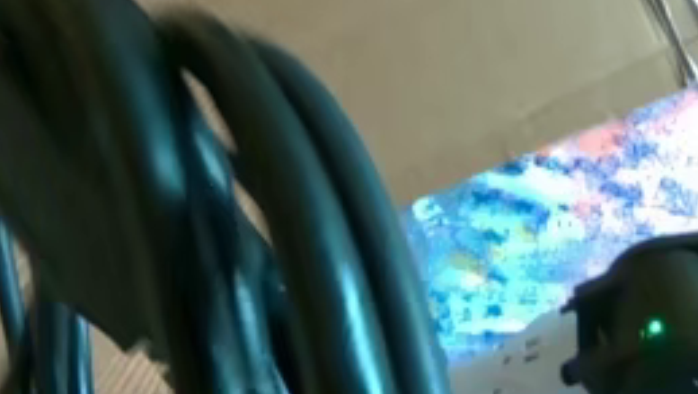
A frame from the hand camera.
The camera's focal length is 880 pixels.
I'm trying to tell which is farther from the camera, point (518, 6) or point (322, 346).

point (518, 6)

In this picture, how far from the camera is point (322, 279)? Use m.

0.080

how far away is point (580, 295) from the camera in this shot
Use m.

0.402

